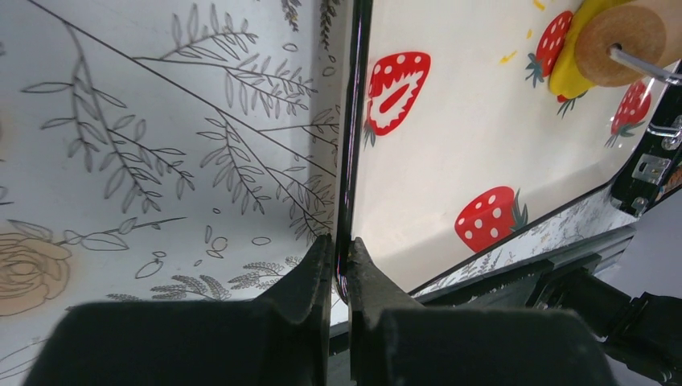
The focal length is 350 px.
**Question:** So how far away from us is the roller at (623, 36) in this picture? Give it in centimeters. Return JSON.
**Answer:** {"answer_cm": 17.7}

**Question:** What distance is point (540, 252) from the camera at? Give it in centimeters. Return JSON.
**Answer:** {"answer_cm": 35.6}

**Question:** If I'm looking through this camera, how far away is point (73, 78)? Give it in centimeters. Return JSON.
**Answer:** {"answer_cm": 8.1}

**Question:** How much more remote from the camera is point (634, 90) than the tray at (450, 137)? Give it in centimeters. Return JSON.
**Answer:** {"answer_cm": 11.9}

